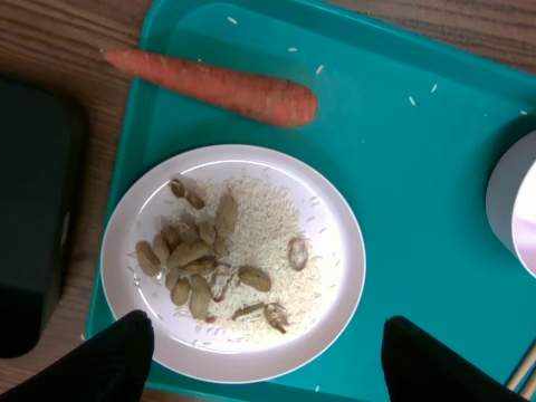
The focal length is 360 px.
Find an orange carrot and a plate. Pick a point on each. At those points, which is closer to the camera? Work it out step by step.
Orange carrot: at (266, 98), depth ≈ 21.7 cm
Plate: at (199, 351), depth ≈ 28.8 cm
Compare the depths: 21.7 < 28.8
Answer: orange carrot
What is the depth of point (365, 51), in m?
0.239
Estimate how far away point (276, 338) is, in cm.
28.7
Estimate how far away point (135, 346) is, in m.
0.084
